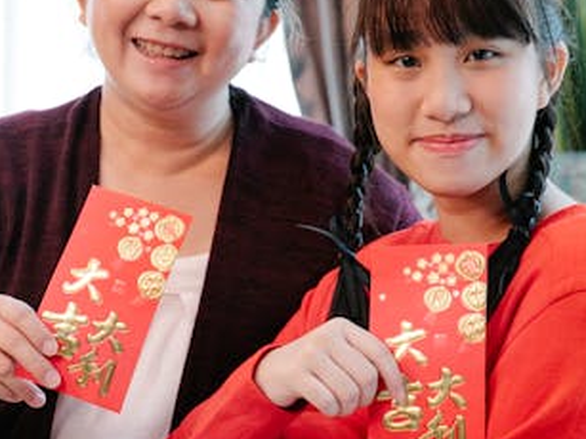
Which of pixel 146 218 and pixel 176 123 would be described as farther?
pixel 176 123

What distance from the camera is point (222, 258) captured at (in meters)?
1.60

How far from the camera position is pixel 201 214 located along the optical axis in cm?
166

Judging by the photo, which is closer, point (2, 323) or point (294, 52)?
point (2, 323)

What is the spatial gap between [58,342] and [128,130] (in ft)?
1.37

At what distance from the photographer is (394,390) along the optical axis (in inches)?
49.0

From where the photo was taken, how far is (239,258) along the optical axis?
1.60 meters

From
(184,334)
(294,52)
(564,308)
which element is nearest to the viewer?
(564,308)

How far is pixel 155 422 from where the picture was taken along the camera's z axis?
1564 mm

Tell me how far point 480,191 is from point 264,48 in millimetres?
476

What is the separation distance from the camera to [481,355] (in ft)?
4.05

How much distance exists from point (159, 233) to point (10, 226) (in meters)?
0.36

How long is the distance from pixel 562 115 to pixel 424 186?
1.28 meters

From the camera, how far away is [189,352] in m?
1.56

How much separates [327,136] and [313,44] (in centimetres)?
118

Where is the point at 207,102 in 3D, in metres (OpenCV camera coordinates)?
(-0.10, -0.13, 1.66)

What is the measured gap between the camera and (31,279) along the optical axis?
5.25 feet

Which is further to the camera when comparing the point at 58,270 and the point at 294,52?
the point at 294,52

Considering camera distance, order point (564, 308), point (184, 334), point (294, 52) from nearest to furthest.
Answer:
point (564, 308) < point (184, 334) < point (294, 52)

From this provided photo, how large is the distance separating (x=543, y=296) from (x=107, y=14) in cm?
60

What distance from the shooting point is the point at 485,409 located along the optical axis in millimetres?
1240

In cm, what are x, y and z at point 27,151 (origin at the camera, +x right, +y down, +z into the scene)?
(-30, -8, 168)

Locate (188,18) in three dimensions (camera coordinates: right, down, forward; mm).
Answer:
(-110, -211, 1558)
